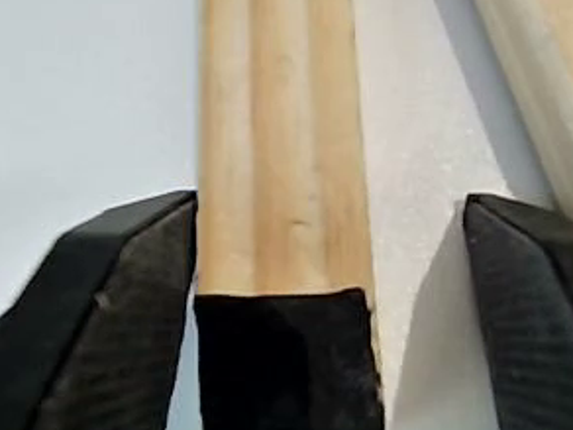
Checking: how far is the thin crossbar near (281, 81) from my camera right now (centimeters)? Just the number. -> 10.2
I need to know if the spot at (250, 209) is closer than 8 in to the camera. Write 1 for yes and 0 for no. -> 1
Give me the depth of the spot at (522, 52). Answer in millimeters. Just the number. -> 92
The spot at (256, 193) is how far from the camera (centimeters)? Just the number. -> 9.8
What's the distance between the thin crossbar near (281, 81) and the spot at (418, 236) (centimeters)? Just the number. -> 3.6
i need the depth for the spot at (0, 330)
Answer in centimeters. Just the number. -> 6.5
